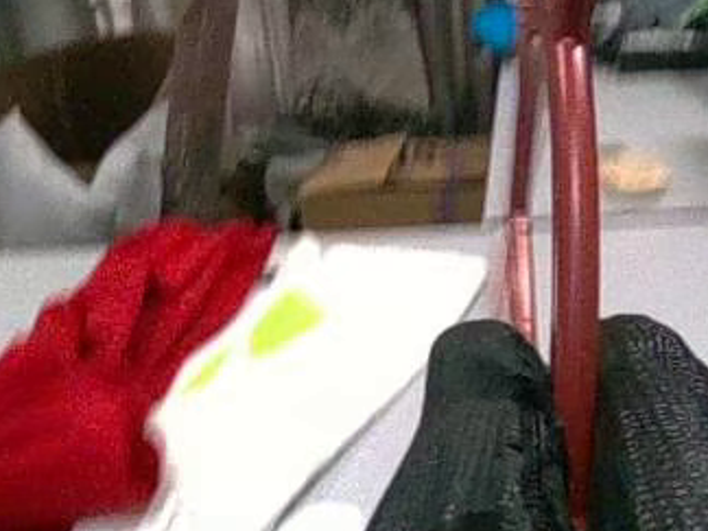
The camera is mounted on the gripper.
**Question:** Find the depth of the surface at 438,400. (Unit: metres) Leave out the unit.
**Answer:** 0.079

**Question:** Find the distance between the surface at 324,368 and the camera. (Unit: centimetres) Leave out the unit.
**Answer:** 49.5

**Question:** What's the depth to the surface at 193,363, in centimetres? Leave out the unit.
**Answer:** 49.9

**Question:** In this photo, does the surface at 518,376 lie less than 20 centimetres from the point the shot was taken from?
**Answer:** Yes.

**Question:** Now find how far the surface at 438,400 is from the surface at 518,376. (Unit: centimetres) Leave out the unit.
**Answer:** 0.8

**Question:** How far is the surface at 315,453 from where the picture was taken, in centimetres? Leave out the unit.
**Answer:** 42.5

